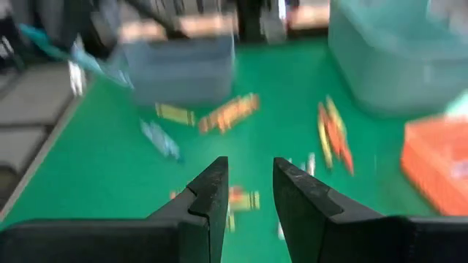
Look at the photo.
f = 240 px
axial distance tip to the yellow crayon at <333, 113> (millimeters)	268
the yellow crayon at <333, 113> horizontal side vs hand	right
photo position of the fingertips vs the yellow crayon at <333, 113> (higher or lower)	lower
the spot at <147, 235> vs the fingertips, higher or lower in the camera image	lower
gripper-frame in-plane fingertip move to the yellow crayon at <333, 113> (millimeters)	right: 150 and down: 53
